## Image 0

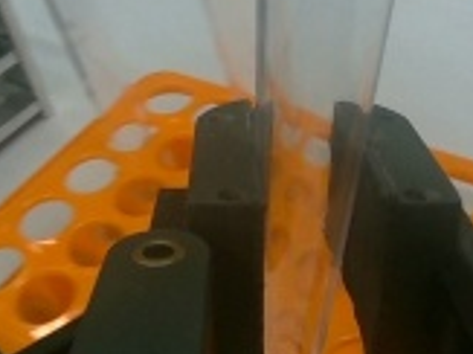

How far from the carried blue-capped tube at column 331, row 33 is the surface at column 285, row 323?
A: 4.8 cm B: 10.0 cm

A

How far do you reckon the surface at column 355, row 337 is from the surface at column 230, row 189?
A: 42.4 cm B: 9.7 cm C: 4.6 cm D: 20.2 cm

B

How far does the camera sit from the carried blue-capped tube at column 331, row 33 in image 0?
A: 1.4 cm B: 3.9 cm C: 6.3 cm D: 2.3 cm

C

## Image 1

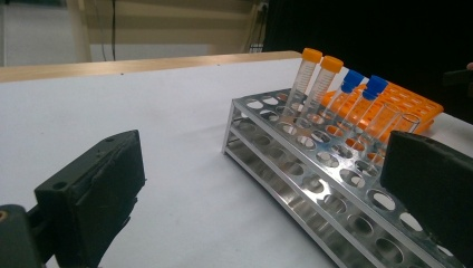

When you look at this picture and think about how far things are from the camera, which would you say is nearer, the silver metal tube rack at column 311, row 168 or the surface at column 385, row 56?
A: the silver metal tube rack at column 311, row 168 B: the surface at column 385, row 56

A

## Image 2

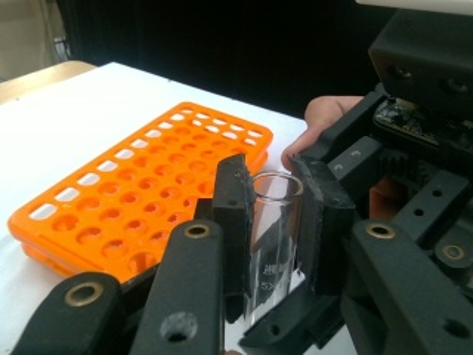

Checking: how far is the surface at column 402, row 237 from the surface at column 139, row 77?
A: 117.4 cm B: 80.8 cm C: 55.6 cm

C

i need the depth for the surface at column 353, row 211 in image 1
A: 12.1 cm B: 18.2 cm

B

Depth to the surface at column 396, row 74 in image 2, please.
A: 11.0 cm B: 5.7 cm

A

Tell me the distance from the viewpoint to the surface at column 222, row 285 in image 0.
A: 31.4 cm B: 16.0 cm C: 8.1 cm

C

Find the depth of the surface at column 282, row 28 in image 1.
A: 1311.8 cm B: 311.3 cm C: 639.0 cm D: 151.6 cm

D

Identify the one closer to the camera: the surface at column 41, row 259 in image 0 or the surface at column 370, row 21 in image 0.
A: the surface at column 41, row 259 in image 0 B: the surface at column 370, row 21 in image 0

B

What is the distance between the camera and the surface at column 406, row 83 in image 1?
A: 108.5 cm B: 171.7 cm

A

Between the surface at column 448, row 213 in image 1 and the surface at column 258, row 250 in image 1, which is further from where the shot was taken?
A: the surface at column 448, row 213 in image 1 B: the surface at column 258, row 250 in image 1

B

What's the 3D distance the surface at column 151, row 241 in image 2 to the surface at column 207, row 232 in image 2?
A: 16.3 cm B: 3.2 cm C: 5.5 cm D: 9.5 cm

A

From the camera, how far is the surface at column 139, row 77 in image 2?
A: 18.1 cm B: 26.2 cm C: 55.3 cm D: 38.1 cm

C

